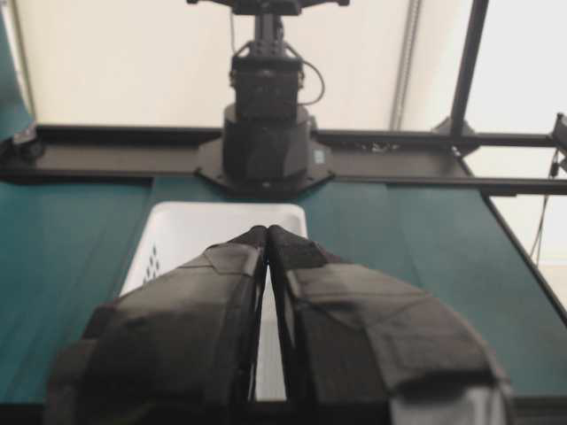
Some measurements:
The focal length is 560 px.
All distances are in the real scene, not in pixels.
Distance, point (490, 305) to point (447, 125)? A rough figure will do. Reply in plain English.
Roughly 39 centimetres in a straight line.
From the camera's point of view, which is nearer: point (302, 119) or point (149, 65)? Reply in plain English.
Point (302, 119) is in front.
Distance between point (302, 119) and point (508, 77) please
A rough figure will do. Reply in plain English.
That's roughly 73 centimetres.
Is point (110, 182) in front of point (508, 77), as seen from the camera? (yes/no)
Yes.
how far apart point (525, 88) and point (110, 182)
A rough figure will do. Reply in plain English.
92 centimetres
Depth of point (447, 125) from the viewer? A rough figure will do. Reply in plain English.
88 centimetres, roughly.
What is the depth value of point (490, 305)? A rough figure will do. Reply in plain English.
Point (490, 305) sits about 56 centimetres away.
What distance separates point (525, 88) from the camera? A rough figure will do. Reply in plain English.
122 centimetres from the camera.
